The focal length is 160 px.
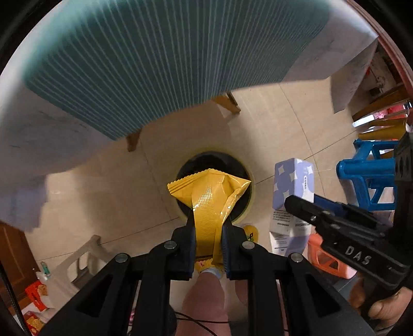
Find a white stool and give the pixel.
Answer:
(82, 255)

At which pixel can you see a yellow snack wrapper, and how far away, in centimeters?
(210, 196), 10.5 centimeters

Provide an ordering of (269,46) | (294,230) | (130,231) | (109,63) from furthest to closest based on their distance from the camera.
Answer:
1. (130,231)
2. (294,230)
3. (269,46)
4. (109,63)

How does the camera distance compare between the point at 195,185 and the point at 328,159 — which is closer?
the point at 195,185

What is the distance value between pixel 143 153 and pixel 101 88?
0.627 m

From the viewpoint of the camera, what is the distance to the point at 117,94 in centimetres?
9.4

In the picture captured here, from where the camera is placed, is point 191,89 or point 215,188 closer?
point 215,188

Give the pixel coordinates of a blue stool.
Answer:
(369, 176)

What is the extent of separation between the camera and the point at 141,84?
9.8 cm

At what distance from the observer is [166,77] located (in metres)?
0.103

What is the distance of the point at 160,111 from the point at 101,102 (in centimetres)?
7.0

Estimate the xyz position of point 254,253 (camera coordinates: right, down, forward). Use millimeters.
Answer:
(23, 37, 65)

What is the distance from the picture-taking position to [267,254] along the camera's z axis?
64mm

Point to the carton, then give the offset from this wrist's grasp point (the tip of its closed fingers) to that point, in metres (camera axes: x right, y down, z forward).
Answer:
(284, 182), offset (0.081, -0.027, 0.019)

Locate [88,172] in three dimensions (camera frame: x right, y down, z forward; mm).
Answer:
(-607, -17, 656)

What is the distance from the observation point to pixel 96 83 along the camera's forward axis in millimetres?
72

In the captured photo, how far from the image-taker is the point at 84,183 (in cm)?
65.3

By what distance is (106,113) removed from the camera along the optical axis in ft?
0.353

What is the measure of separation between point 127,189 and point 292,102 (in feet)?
3.079

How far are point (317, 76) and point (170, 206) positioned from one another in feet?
2.203

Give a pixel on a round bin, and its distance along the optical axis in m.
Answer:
(238, 165), 0.461 m

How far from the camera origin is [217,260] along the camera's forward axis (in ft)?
0.299
